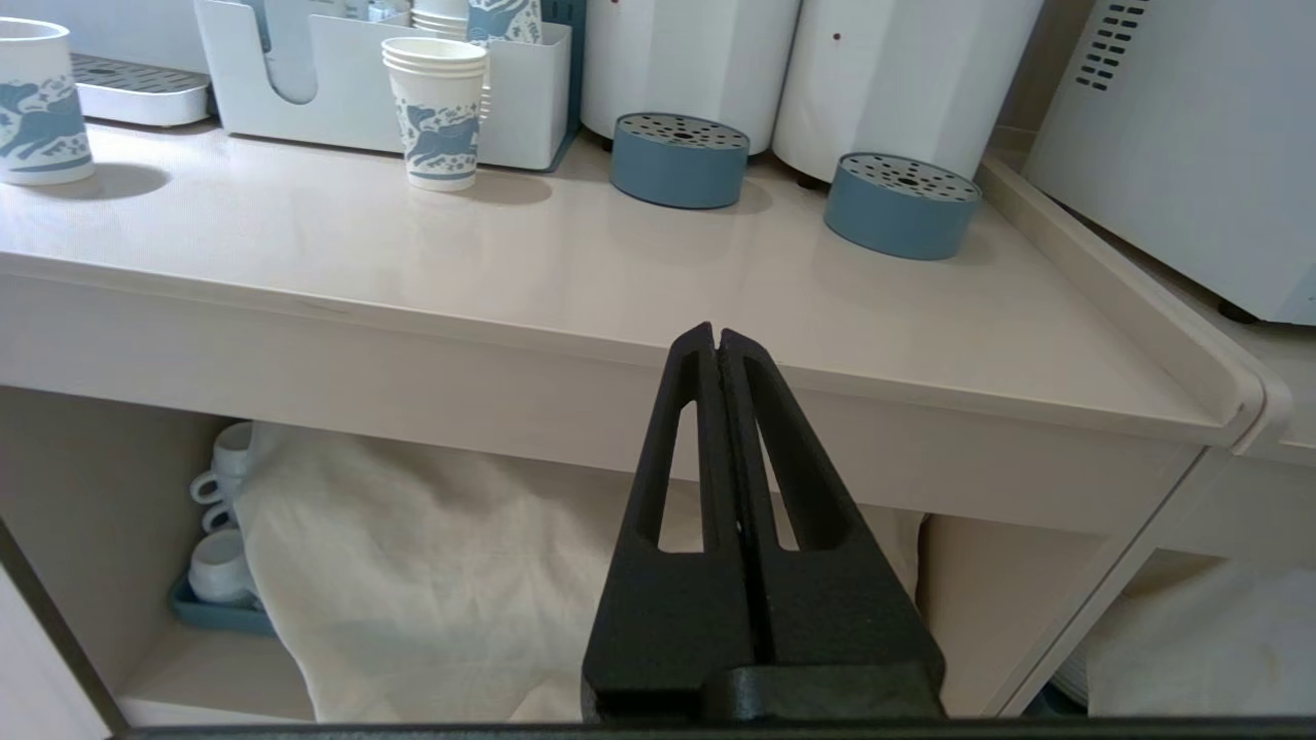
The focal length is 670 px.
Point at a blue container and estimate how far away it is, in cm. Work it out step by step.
Location: (902, 204)
Endpoints: (831, 188), (968, 225)
Span in the image = sqrt((968 - 831)**2 + (225 - 188)**2) = 142 px
True span ~ 11.3 cm
Depth = focal length * true span / span in the image = 670 * 11.3 / 142 = 53.3 cm
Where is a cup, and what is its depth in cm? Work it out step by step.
Location: (436, 65)
Endpoints: (397, 114), (479, 114)
Span in the image = 479 - 397 = 82 px
True span ~ 5.9 cm
Depth = focal length * true span / span in the image = 670 * 5.9 / 82 = 48.2 cm
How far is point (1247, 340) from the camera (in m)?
0.495
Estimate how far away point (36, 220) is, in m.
0.411
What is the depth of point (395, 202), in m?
0.499
